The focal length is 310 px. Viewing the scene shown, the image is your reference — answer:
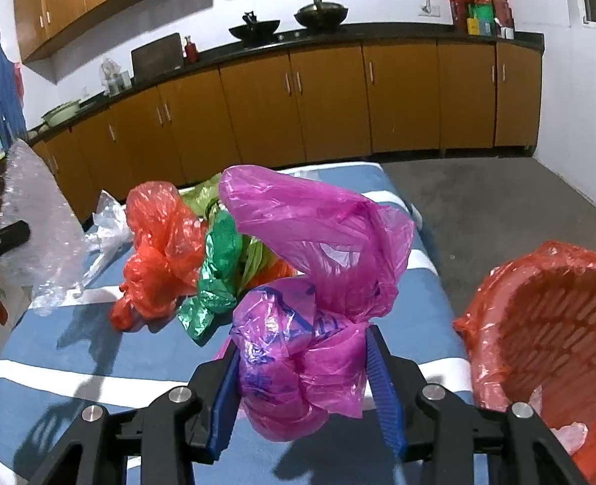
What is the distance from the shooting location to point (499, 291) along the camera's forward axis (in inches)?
8.69

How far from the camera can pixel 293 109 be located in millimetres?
1560

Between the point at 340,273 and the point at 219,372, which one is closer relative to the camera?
the point at 219,372

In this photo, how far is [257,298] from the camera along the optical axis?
4.33 inches

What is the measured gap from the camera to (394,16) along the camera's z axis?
1.621m

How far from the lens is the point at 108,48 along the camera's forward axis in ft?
5.696

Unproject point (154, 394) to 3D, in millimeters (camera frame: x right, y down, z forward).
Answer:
(-116, 119, 205)

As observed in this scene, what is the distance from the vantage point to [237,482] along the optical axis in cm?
14.4

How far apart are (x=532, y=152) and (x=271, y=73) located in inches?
68.35

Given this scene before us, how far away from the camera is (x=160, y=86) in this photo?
147.9cm

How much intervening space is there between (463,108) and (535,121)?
563 millimetres

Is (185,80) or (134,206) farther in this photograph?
(185,80)

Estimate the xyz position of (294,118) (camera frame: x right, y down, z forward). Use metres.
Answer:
(-0.025, -0.679, 1.591)

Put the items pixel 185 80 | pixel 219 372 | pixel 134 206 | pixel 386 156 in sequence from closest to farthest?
pixel 219 372, pixel 134 206, pixel 185 80, pixel 386 156

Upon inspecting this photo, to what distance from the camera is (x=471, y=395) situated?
16.0 centimetres

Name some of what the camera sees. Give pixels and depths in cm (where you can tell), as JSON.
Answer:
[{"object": "pale scrap", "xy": [568, 433]}, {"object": "red bag", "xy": [159, 253], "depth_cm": 28.3}, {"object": "crumpled magenta plastic bag", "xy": [308, 293], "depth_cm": 11.1}, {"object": "green bag", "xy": [214, 283], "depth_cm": 25.8}]

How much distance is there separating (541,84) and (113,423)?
2.225m

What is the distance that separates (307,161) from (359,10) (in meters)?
1.169
